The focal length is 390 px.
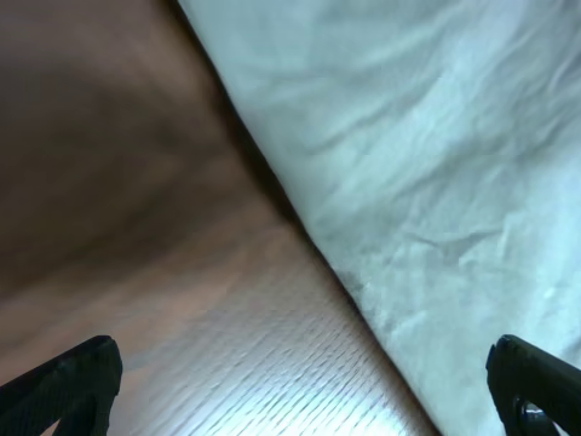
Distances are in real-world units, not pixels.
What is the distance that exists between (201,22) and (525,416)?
19.3 cm

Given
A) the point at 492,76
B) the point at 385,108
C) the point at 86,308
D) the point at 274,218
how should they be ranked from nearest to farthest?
the point at 86,308 < the point at 274,218 < the point at 385,108 < the point at 492,76

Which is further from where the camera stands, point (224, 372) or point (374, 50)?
point (374, 50)

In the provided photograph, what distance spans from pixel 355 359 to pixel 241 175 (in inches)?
4.06

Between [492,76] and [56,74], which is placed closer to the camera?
[56,74]

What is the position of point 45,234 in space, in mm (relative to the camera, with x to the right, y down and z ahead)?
(-97, 6, 159)

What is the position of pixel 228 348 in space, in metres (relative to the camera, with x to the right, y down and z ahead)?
(-0.027, 0.057, 0.173)

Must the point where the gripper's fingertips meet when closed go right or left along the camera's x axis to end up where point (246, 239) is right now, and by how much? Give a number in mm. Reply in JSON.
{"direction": "left", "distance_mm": 23}

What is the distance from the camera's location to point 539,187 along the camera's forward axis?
0.761 ft

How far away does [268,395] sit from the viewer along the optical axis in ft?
0.575

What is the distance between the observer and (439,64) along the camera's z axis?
215 mm

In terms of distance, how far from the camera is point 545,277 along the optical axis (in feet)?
0.728

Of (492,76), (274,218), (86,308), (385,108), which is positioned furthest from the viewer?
(492,76)

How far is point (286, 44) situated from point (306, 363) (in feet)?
0.504

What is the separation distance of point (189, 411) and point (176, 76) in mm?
146

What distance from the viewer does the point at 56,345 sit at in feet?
0.510

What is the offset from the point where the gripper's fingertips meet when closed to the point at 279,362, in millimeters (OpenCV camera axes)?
(-8, 32, 83)

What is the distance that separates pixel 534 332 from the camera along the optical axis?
0.215 meters

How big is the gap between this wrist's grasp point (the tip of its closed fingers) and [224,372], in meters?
0.089

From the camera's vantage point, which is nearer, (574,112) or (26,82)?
(26,82)

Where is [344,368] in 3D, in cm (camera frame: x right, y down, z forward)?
(2.6, 7.2, 18.7)

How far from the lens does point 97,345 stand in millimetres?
89

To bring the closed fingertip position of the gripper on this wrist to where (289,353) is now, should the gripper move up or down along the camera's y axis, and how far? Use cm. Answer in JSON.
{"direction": "down", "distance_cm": 2.8}

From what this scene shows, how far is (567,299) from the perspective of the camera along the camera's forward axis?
223 millimetres

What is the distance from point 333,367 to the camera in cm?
18.5

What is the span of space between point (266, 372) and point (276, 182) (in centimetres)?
8.7

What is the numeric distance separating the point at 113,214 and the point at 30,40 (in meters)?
0.079
